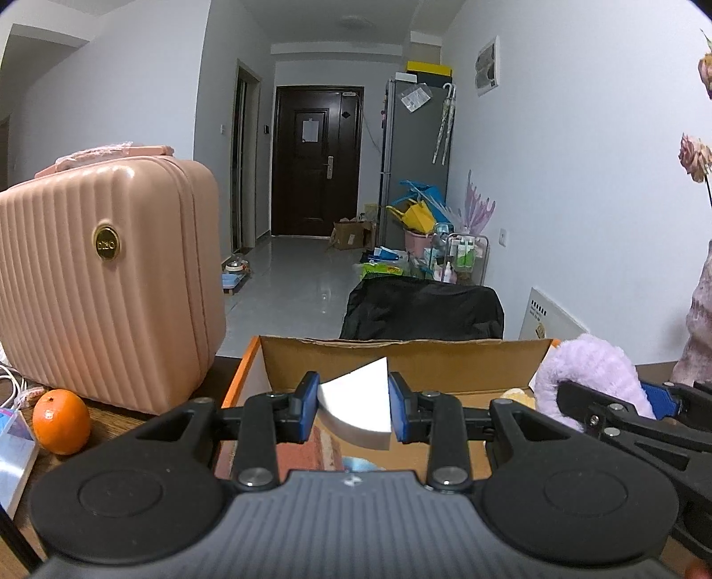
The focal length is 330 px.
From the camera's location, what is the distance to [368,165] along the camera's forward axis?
415.8 centimetres

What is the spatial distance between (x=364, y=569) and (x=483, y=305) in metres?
1.01

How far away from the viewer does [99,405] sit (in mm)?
262

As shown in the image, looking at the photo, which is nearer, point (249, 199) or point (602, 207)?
point (602, 207)

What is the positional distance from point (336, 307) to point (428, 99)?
6.031 ft

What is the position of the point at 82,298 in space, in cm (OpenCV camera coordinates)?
(-22.4, 0.0, 20.7)

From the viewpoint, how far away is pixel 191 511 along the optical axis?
44 millimetres

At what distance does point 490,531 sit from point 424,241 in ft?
7.58

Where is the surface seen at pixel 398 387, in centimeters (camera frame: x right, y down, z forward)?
(1.7, 3.4, 12.3)

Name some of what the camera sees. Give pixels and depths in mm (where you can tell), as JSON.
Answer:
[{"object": "pink ribbed suitcase", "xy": [107, 285], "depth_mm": 204}, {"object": "open cardboard box", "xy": [401, 359], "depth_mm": 321}, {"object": "white wedge-shaped sponge", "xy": [358, 408], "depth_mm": 129}, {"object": "orange", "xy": [61, 421]}]

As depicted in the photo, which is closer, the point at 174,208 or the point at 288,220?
the point at 174,208

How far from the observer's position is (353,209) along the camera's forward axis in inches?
172.89

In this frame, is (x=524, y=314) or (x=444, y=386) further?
(x=524, y=314)

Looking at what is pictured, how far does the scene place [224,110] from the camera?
244.4 cm

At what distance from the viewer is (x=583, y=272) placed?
90.4 cm

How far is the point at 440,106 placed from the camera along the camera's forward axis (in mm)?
2333

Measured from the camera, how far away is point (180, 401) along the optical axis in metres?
0.26

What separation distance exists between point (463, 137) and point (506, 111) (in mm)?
758
